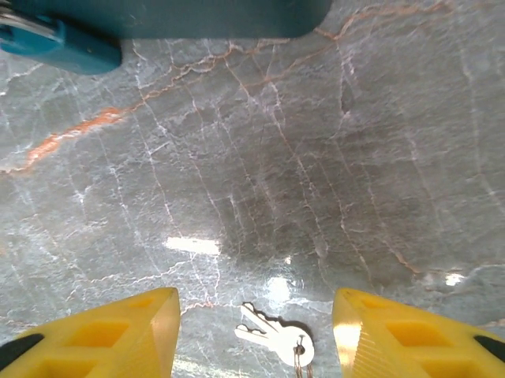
Which vertical adjustment, up or down in the camera picture, aims the jaws straight at the padlock?
(A) up (B) down
(A) up

Tell me the gap between the fingertips and the key @ column 281, row 339.
(A) 2.2cm (B) 3.5cm
(B) 3.5cm

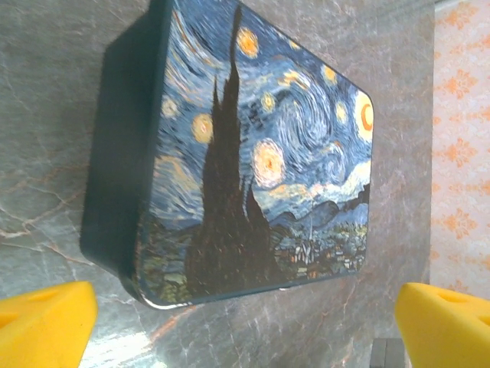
Which vertical adjustment, up or down in the camera picture, aims the jaws straight at the starry-night box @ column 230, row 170?
(A) up (B) down
(A) up

